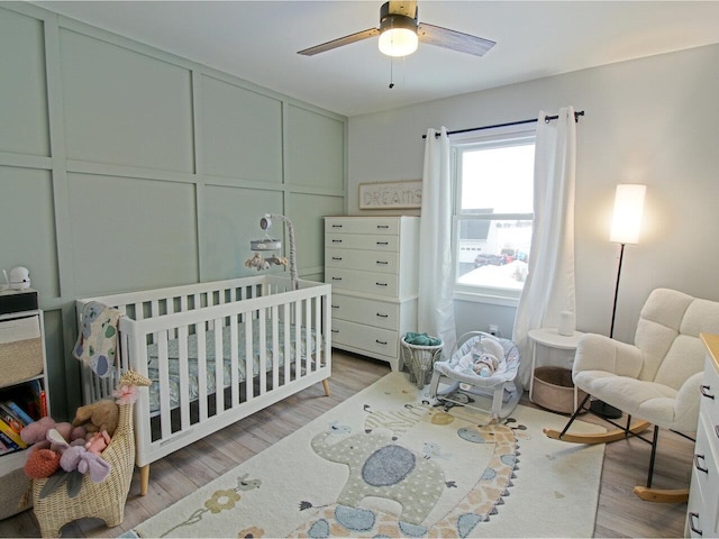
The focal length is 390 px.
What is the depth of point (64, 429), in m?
1.743
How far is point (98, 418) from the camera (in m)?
1.812
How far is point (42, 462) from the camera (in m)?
1.574
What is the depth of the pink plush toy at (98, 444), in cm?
168.6
